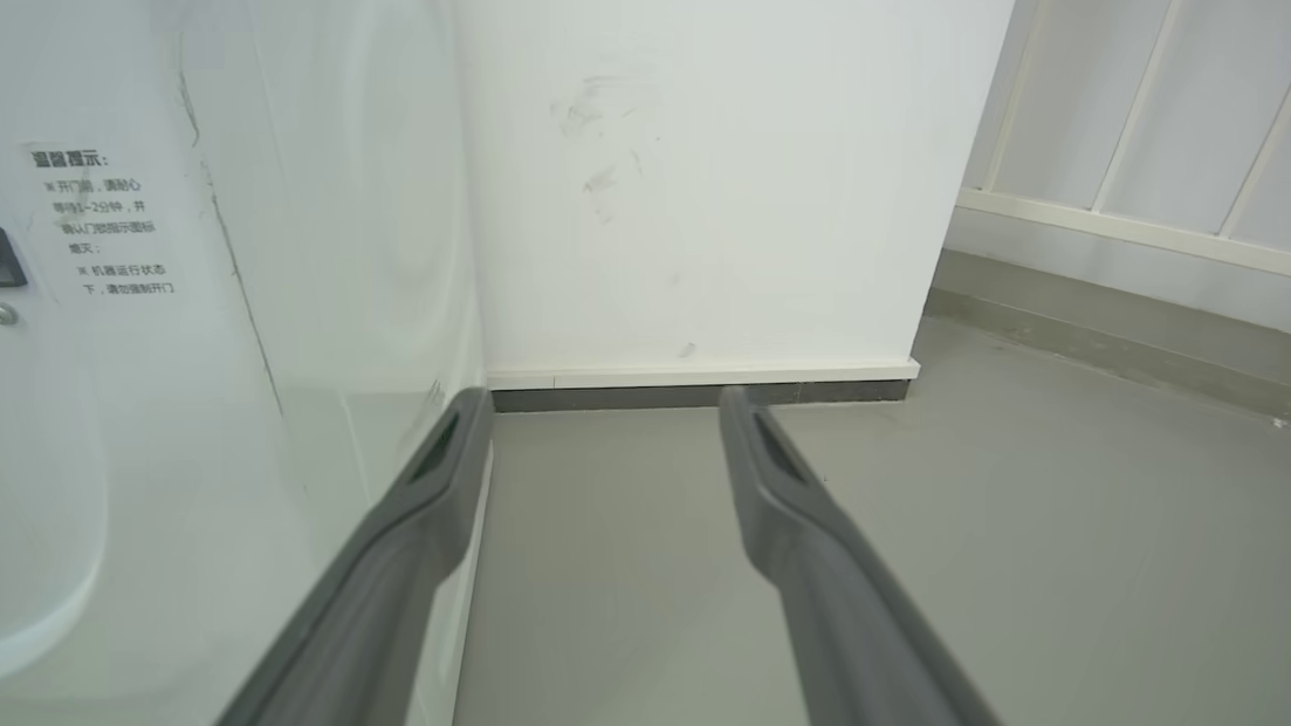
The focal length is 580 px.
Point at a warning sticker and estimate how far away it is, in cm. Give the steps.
Location: (102, 233)
Endpoints: (93, 149), (110, 300)
Apparent size = √((110 − 93)² + (300 − 149)²) = 152 px
True size ≈ 4.9 cm
Distance from the camera = focal length × true size / apparent size = 580 × 4.9 / 152 = 18.7 cm
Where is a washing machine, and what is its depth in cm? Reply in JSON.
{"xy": [170, 411], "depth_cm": 21.2}
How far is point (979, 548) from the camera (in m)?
0.71
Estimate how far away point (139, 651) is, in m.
0.29
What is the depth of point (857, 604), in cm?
6.9
